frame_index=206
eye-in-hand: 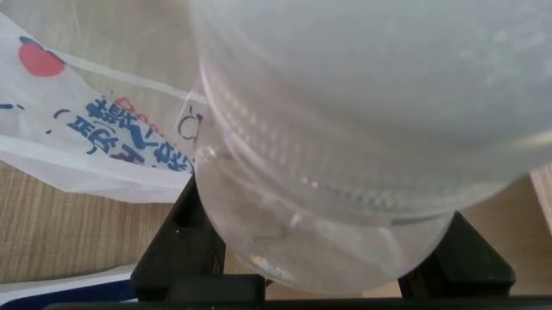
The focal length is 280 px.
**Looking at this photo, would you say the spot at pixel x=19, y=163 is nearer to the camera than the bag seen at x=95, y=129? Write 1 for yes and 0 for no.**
1

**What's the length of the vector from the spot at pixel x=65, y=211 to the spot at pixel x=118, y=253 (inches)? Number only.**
1.8

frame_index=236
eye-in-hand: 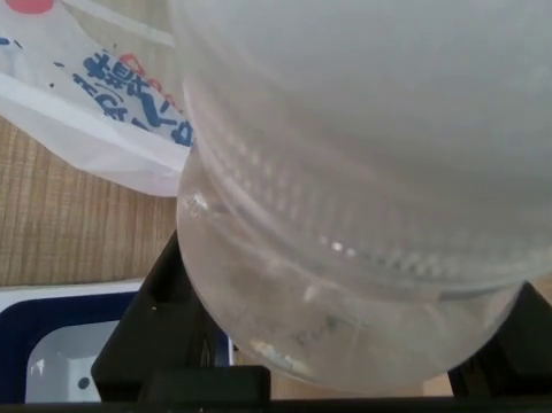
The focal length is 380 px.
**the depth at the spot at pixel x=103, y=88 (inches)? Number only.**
8.4

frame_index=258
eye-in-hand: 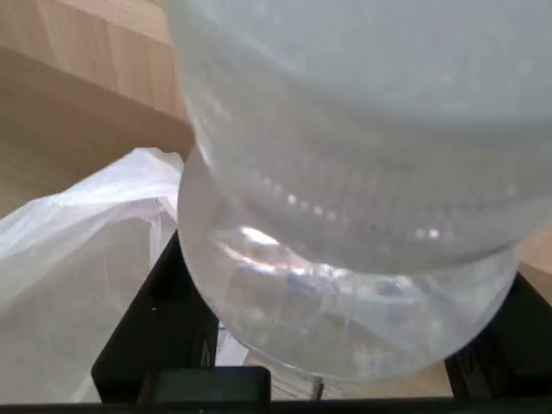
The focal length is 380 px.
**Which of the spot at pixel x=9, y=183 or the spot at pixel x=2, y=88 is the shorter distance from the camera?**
spot at pixel x=9, y=183

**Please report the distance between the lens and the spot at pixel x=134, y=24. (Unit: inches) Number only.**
18.6

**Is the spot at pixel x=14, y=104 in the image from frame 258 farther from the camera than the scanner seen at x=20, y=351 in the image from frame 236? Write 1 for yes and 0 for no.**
1

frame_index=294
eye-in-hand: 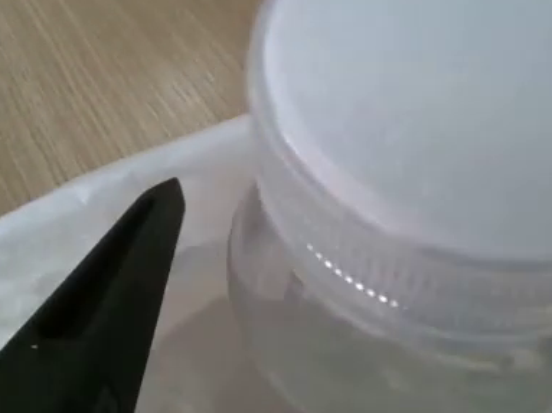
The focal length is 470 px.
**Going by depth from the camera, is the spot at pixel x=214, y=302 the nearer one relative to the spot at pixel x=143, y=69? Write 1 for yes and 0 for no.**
1

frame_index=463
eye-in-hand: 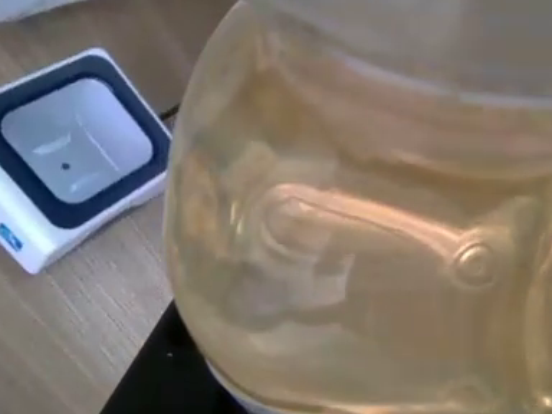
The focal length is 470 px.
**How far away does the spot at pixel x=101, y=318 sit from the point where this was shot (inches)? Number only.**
13.1

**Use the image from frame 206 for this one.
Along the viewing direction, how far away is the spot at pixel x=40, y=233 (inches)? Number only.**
7.2

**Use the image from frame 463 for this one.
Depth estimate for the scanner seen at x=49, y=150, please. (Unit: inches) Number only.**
11.0

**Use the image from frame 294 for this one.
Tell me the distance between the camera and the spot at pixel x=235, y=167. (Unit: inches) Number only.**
10.3

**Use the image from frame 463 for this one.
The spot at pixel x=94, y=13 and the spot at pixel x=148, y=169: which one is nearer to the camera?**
spot at pixel x=148, y=169

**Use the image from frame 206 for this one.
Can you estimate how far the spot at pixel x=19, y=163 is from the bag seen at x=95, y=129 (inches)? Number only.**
3.8

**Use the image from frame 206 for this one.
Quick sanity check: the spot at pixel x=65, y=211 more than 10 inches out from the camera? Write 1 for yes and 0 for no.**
0

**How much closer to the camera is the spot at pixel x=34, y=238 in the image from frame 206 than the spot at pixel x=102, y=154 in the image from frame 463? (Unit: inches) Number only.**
4.2

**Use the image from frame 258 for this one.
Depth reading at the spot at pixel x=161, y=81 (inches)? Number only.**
20.7

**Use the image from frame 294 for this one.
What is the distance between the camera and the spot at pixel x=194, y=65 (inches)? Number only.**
11.7

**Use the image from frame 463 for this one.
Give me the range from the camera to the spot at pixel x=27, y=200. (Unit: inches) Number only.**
10.7

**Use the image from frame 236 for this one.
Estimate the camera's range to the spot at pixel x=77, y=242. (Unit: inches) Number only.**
7.7

